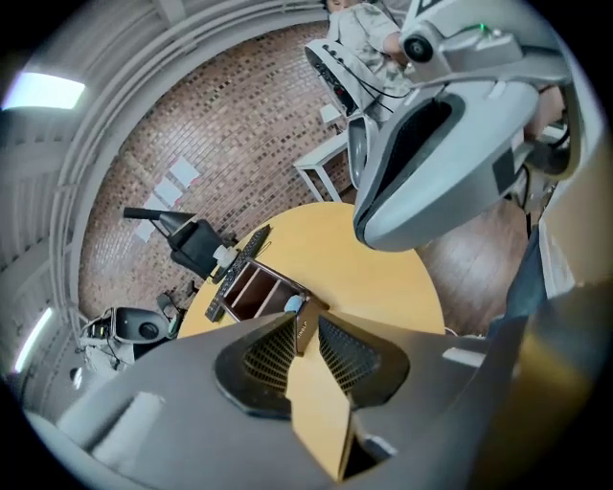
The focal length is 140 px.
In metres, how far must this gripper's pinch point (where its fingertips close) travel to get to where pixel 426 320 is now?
0.178

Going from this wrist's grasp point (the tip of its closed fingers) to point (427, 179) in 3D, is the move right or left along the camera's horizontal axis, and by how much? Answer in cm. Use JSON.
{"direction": "right", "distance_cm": 3.7}

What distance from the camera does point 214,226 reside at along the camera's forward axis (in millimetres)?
1608

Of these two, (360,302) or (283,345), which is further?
(360,302)

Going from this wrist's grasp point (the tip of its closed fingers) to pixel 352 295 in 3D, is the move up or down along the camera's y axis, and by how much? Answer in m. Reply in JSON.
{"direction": "down", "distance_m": 0.045}

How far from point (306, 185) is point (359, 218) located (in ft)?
6.225

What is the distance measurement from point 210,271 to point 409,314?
5.481 feet

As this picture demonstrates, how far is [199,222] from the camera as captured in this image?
129.6 centimetres

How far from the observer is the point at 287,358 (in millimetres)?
94

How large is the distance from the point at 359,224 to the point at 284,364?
113mm

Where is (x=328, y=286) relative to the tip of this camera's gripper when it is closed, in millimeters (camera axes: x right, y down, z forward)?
(38, 40, 182)

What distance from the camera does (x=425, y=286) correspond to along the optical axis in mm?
183

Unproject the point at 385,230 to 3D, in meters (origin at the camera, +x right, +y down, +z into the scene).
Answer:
(0.036, -0.005, 0.060)

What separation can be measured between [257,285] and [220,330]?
0.200 meters

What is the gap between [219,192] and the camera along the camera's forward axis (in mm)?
1478

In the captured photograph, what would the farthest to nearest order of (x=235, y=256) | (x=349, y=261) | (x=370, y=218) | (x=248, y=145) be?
(x=248, y=145) → (x=235, y=256) → (x=349, y=261) → (x=370, y=218)

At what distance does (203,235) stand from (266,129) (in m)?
1.361

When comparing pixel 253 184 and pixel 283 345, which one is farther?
pixel 253 184

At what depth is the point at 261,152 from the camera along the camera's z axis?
57.30 inches

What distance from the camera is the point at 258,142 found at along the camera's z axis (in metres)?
1.390

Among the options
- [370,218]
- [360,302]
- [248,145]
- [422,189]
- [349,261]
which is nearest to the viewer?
[422,189]

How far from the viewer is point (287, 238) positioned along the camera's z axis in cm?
51.9

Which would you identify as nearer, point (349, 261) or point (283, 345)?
point (283, 345)

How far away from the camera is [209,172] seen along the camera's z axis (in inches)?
52.73

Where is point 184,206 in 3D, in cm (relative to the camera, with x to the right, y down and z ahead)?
(-143.2, -42.2, 137.0)

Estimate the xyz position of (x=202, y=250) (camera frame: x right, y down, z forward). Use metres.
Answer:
(-1.073, 0.086, 1.302)

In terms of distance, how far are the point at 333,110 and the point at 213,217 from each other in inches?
76.80
